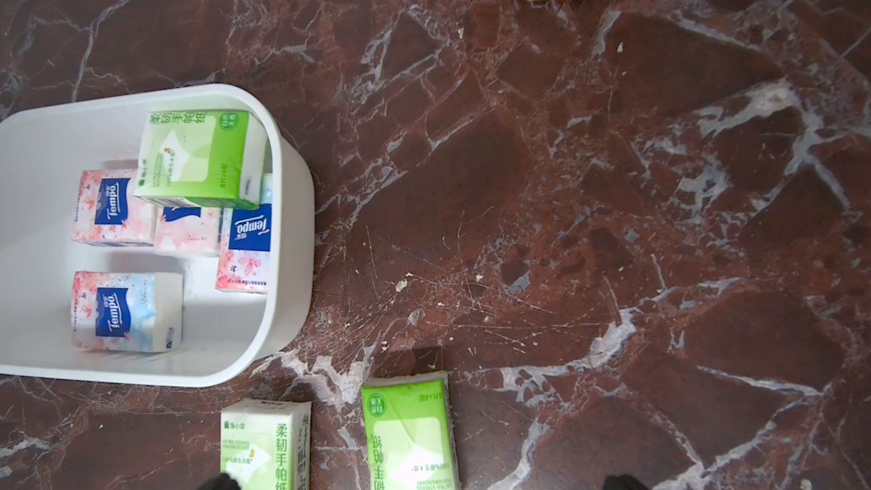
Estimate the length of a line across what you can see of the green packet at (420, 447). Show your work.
Physical span ≈ 5.0 cm
Opposite edges: (368, 452), (453, 445)
Span in the image = √((453 - 368)² + (452 - 445)²) = 85 px
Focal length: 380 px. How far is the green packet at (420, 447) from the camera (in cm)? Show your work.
Depth = focal length × physical span / span in the image = 380 × 5.0 / 85 = 22.4 cm
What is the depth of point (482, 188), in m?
0.25
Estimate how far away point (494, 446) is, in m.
0.24
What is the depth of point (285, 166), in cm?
21.7
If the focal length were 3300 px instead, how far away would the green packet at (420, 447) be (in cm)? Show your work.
Depth = focal length × physical span / span in the image = 3300 × 5.0 / 85 = 194.1 cm
